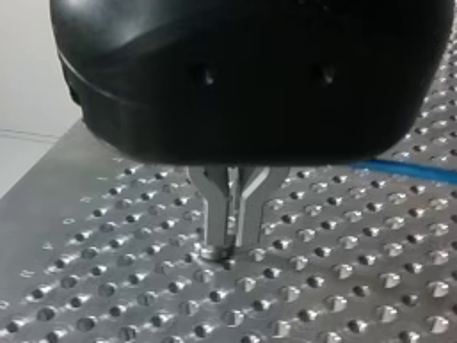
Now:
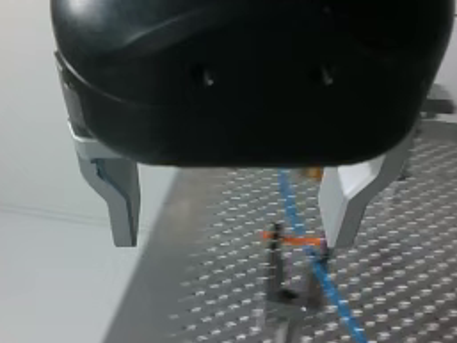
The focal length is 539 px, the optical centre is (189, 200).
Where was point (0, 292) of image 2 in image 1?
hidden
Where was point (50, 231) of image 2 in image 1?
hidden
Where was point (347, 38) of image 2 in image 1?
on the gripper
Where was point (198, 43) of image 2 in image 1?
on the gripper
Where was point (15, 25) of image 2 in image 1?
out of view
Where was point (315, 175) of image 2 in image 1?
hidden
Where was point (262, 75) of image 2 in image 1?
on the gripper
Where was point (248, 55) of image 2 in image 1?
on the gripper
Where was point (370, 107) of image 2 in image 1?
on the gripper
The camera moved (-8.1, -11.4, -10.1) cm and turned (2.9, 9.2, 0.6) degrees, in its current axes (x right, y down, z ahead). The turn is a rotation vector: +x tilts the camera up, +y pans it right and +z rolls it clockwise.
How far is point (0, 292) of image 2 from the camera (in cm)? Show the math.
Match in image 1: hidden, so can't triangulate
Estimated depth: about 140.8 cm
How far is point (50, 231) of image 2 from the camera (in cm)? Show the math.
Match in image 1: hidden, so can't triangulate
Estimated depth: about 160.5 cm
